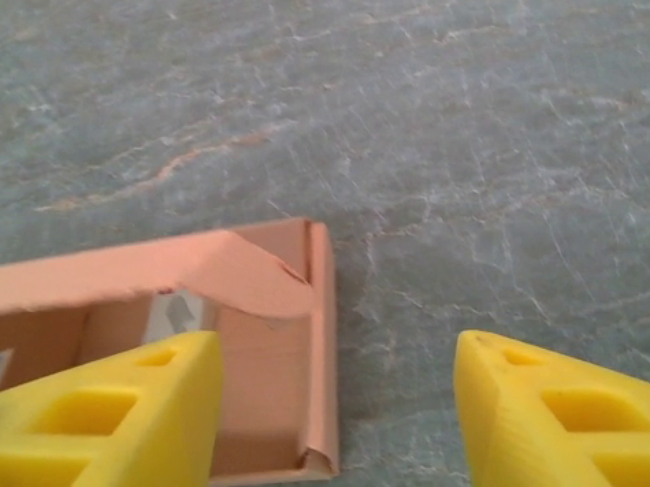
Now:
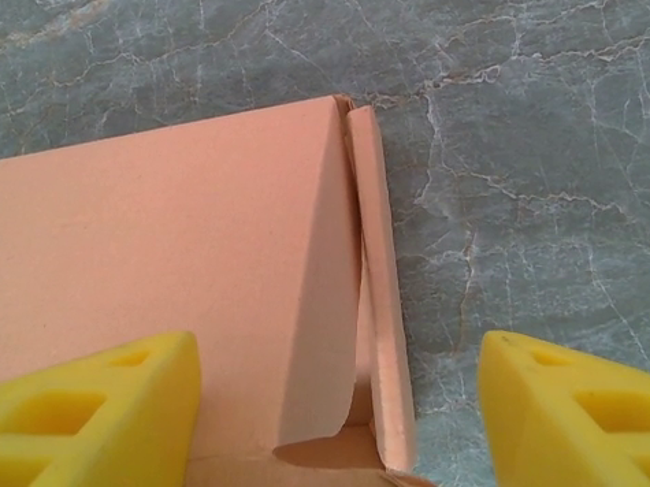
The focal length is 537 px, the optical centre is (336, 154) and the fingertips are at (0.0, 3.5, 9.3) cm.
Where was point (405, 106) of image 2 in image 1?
[353, 247]
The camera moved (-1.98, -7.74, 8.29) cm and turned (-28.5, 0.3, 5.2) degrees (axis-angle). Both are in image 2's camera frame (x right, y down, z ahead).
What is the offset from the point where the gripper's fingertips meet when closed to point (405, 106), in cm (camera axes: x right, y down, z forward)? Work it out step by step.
In image 1: (353, 247)
Lens distortion: small
Corrected for the turn = (353, 247) rotated by (28.5, -0.3, -5.2) degrees = (347, -29)
Shift in y = -29 - 106 = -135 px
Pixels from centre = -29 - 154 = -183 px
Depth = (focal length * move down - pixels from centre * move ahead) / shift = (537 * (-7.74) - (-183) * 8.29) / (-135) = (-4156.38 - (-1517.07)) / (-135) = -2639.31 / (-135) = 19.6 cm
Right of the camera = (x - centre x) * depth / focal length = (405 - 336) * 19.6 / 537 = 2.5 cm
Down from the camera = (y - centre y) * depth / focal length = (106 - 154) * 19.6 / 537 = -1.8 cm
From the fingertips = (right, down, depth) - fingertips = (2.5, -1.8, 19.6) - (0.0, 3.5, 9.3) = (2.5, -5.3, 10.3) cm
Between the fingers? no
